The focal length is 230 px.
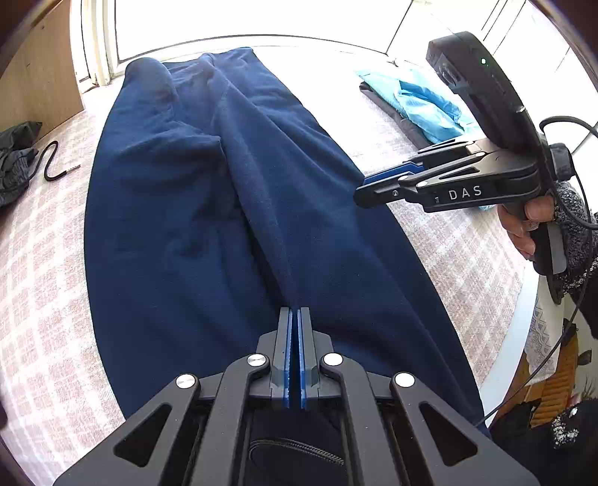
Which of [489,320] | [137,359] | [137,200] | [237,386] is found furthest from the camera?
[489,320]

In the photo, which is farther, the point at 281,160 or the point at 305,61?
the point at 305,61

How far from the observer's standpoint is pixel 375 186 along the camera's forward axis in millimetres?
154

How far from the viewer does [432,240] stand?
19.5 centimetres

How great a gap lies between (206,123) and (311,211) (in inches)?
4.98

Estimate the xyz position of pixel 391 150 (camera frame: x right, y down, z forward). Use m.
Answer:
(0.116, -0.124, 0.242)

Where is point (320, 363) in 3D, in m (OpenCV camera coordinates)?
(0.009, 0.039, 0.075)

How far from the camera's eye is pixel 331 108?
0.839ft

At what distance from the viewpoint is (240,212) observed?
15.1 cm

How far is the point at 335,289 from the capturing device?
5.37 inches

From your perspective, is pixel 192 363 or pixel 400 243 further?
pixel 400 243

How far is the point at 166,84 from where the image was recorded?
185 mm

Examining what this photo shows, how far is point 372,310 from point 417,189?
0.081 metres

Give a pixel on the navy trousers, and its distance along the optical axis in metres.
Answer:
(232, 209), 0.150 metres

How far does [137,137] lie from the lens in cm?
14.8

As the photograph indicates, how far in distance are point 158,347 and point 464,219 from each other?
323 millimetres

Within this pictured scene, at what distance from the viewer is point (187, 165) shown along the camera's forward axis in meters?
0.147

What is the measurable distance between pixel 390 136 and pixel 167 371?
1.088 feet
